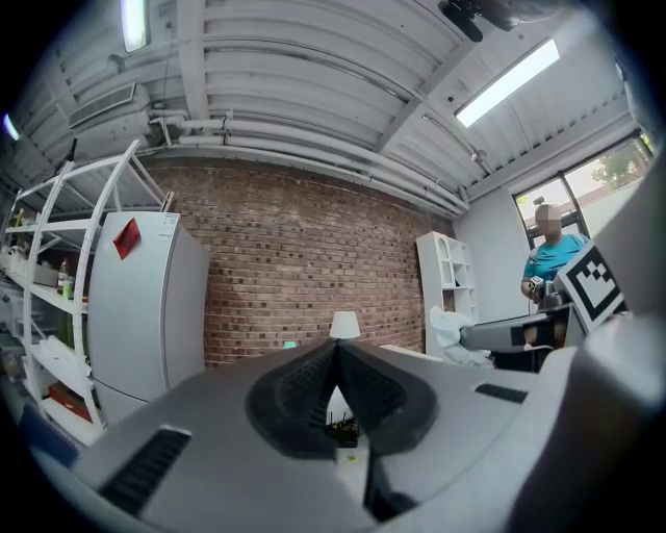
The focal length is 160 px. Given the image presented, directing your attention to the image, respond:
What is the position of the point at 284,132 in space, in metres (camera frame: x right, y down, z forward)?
(-0.406, -1.101, 1.031)

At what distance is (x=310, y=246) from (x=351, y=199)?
754mm

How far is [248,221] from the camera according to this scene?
1176 millimetres

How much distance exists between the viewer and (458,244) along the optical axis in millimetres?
1874

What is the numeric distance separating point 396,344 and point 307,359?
1.704 m

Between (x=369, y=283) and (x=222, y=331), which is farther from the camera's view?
(x=369, y=283)

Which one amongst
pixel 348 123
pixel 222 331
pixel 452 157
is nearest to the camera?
pixel 222 331

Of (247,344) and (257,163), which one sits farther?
(257,163)

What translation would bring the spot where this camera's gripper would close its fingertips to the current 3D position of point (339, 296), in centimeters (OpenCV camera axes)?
(4.2, 20.7, 123.1)

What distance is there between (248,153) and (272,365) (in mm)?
1822

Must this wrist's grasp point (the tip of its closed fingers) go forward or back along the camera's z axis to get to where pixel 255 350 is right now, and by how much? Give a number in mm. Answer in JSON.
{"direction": "forward", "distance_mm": 882}

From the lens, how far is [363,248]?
5.104 feet

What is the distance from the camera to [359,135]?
1445 millimetres

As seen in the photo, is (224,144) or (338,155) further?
(338,155)

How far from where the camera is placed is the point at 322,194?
151.6 cm

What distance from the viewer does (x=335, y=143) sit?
3.887 ft

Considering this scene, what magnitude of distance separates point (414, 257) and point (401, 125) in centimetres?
147.0

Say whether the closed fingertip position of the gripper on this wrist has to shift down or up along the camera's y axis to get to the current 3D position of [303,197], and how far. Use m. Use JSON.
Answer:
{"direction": "up", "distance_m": 0.717}

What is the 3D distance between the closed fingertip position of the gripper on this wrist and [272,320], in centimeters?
114.1

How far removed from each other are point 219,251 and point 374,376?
1.334 m

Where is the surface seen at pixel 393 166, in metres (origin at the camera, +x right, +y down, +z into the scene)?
(0.631, -1.058, 1.433)

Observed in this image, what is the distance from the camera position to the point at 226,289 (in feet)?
3.314

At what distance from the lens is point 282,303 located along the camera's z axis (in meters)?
1.148

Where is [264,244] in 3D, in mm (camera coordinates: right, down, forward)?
(-554, -177, 1192)

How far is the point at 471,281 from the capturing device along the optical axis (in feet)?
6.068

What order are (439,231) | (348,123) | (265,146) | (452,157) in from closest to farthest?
(265,146)
(348,123)
(452,157)
(439,231)

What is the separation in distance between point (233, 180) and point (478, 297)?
3.431m
